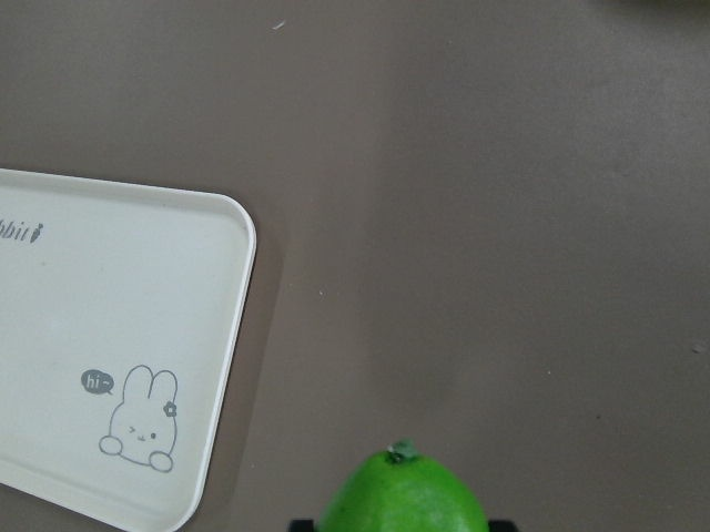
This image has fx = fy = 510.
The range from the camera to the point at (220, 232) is 350 millimeters.
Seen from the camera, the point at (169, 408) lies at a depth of 337 millimeters.
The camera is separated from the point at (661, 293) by 269 millimeters.
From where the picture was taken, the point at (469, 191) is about 307 millimeters away.
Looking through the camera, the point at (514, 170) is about 302 millimeters away.
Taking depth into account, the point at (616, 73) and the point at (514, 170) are 79 millimeters apart.
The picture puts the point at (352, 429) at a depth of 303 millimeters.
